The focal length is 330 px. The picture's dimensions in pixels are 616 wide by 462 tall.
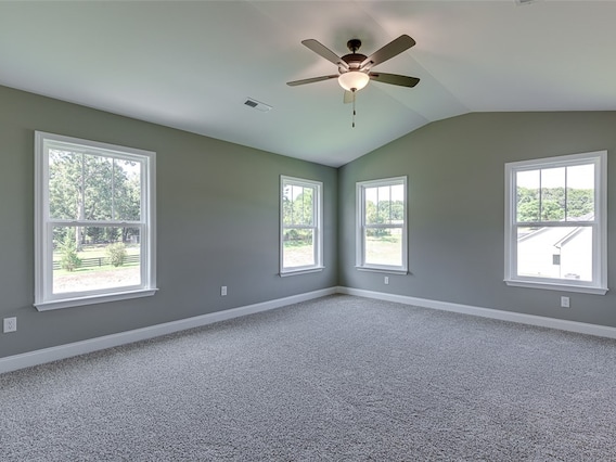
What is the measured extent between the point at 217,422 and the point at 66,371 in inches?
67.0

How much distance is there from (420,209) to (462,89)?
1.94 m

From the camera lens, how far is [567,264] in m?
3.92

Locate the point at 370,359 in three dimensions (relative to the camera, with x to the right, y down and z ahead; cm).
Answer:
(60, 122, 312)

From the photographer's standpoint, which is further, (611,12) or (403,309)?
(403,309)

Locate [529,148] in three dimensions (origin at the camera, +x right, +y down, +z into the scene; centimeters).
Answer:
(284, -106, 410)

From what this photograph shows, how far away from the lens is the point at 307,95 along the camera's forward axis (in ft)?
12.1

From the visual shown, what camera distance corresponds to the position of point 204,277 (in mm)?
4331

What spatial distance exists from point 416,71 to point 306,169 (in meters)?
2.71

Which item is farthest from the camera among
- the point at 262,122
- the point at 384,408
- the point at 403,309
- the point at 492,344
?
the point at 403,309

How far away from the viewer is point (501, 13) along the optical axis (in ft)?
7.20

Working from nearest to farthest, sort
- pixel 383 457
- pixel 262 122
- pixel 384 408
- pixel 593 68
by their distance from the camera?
1. pixel 383 457
2. pixel 384 408
3. pixel 593 68
4. pixel 262 122

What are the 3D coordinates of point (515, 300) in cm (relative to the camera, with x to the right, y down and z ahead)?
(275, 93, 425)

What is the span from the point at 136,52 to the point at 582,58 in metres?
3.56

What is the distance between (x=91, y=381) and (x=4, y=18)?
8.76 feet

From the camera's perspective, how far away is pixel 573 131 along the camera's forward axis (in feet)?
12.4

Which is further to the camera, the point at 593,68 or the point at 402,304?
the point at 402,304

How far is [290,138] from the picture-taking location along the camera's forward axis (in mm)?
4713

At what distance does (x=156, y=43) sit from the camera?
2.60 m

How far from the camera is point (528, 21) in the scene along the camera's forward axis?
2.22 m

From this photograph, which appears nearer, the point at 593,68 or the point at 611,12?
the point at 611,12

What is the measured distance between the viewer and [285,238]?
18.0 feet

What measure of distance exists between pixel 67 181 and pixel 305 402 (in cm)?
304
